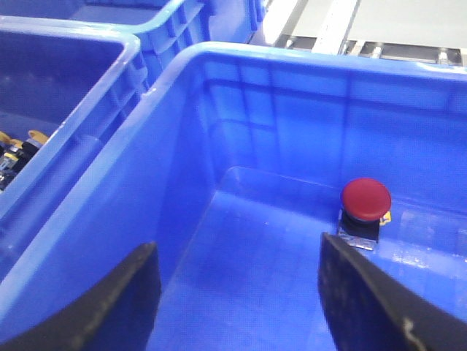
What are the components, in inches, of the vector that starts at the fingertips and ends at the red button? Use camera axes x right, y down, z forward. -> (4.0, -0.3, 6.4)
